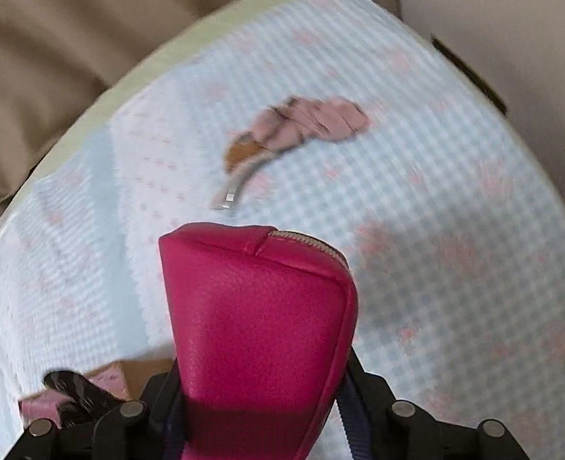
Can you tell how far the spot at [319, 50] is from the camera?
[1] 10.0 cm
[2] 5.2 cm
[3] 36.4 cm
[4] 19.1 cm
[3] 36.4 cm
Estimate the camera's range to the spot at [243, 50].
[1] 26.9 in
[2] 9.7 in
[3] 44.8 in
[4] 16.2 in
[4] 16.2 in
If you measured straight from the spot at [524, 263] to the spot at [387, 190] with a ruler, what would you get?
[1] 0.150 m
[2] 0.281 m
[1] 0.150 m
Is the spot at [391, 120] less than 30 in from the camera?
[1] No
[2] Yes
[2] Yes
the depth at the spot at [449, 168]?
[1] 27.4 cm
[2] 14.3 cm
[1] 27.4 cm
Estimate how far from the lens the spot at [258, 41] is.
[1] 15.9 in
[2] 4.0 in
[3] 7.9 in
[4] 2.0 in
[1] 15.9 in
